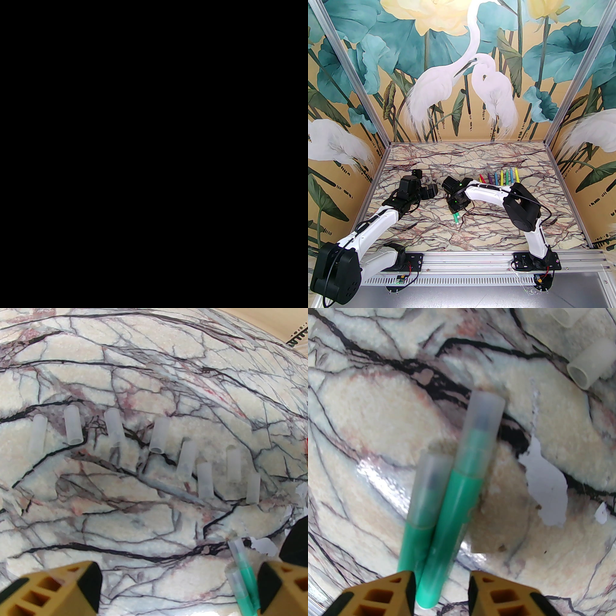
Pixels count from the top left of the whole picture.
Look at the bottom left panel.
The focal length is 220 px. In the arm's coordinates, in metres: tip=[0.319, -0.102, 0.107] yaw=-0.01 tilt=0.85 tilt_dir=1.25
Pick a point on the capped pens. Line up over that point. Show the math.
Capped pens: at (246, 587)
Spot straight below the gripper: (132, 552)
Error right in the picture ≈ 0.120 m
Error up in the picture ≈ -0.047 m
Picture right, in the arm's axes = (cos(yaw), sin(yaw)) = (cos(-0.01), sin(-0.01)) = (1.000, -0.010)
Picture up, in the arm's axes = (-sin(yaw), cos(yaw)) = (0.010, 1.000)
Move = error right * picture right + error up * picture up = 0.120 * (1.000, -0.010) + (-0.047) * (0.010, 1.000) = (0.120, -0.048) m
Target = tip + move = (0.319, -0.102) + (0.120, -0.048) = (0.439, -0.150) m
Distance to move = sqrt(0.120^2 + (-0.048)^2) = 0.129 m
Lined up already (within 0.02 m)? 0.129 >= 0.02, so no
